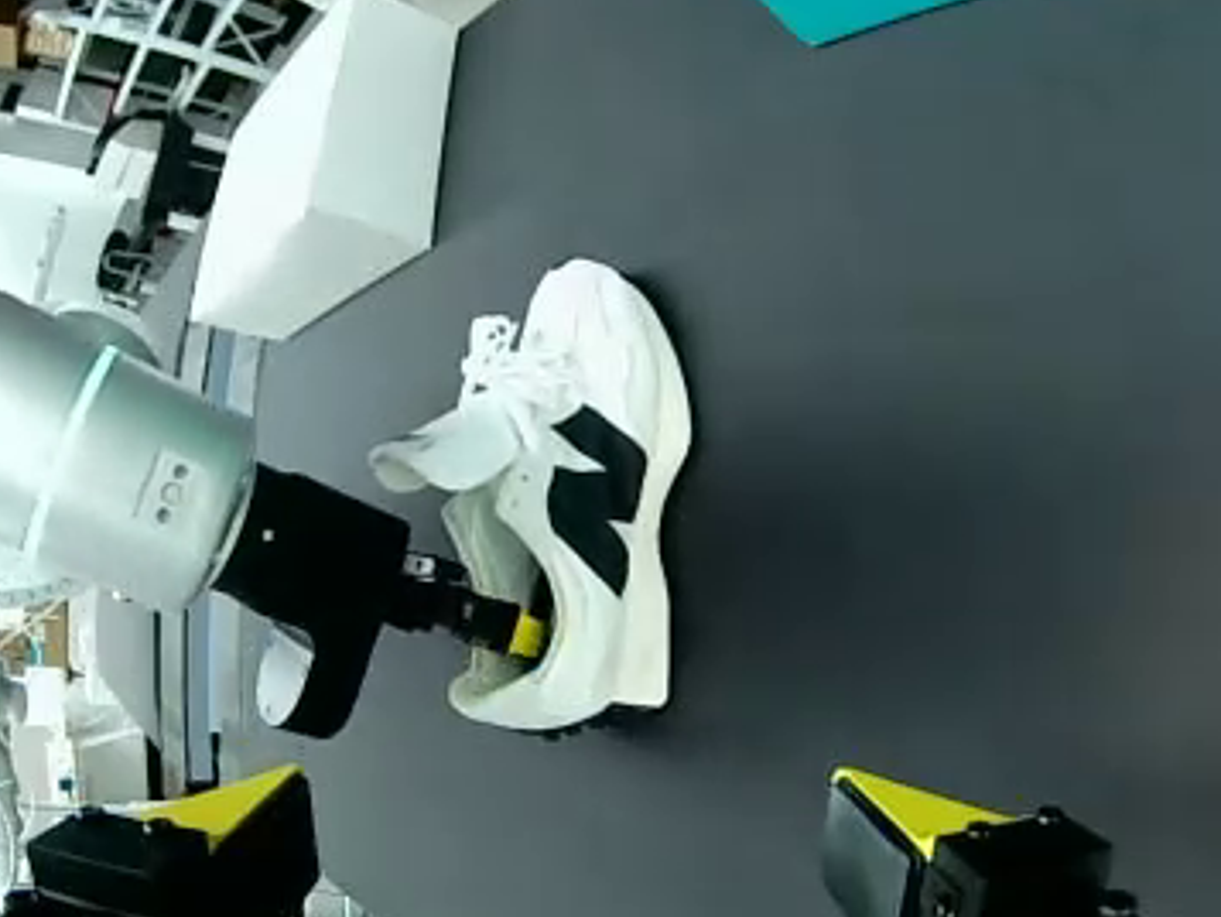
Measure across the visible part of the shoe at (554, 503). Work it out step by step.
True size: about 24.4 cm
Edge pixels: (494, 320), (621, 703)
Apparent size = sqrt((621 - 494)^2 + (703 - 320)^2) = 404 px
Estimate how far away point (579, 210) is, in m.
0.514
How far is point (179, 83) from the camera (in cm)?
352.7
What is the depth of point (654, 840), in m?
0.417
